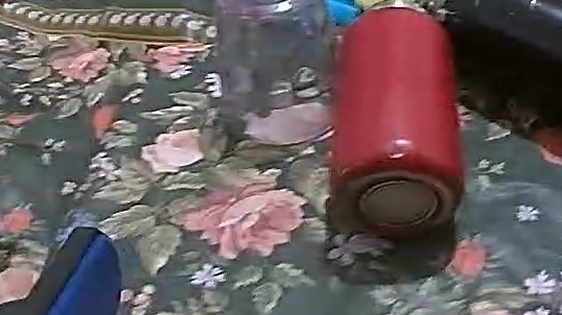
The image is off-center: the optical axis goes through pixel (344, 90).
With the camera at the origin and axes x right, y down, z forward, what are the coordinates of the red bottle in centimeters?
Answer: [2.1, 2.1, 27.9]
